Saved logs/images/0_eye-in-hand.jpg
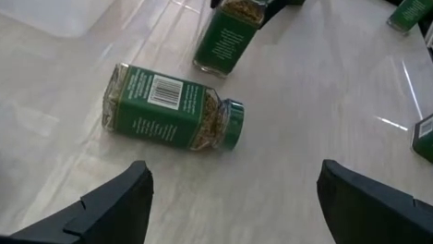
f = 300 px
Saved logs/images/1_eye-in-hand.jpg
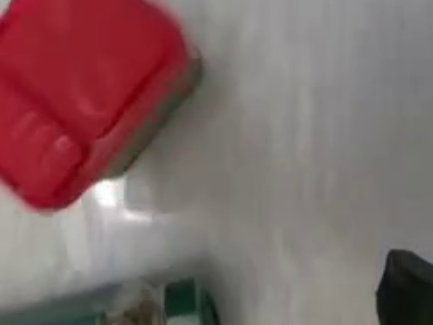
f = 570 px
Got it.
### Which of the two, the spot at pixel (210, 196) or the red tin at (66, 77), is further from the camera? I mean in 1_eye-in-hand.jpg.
spot at pixel (210, 196)

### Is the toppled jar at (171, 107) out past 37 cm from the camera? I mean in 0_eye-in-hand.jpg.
Nope

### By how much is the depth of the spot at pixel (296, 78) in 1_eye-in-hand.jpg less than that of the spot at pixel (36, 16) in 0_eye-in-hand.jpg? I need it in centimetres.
4.3

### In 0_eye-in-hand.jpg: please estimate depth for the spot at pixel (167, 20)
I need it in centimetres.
34.7

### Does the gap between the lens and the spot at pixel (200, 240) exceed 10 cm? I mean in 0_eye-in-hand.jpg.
Yep

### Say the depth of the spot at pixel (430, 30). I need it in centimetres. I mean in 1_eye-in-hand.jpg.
21.8

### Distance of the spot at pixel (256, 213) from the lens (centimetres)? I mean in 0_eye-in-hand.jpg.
24.5

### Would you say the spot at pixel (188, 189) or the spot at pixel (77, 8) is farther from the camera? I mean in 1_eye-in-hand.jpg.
spot at pixel (188, 189)

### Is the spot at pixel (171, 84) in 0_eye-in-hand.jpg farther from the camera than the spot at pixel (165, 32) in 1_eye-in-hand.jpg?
Yep

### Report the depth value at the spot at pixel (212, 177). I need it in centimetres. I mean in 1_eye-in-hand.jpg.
22.6

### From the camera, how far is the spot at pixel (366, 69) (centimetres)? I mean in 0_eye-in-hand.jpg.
43.8

